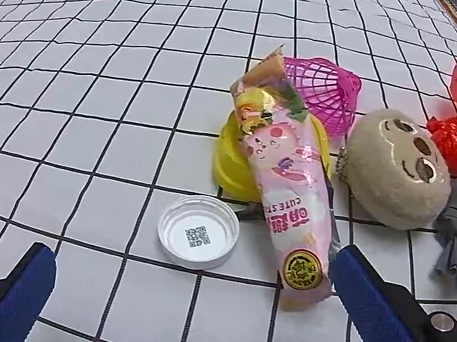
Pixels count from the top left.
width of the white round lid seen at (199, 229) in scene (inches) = 1.6
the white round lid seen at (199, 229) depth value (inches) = 7.1
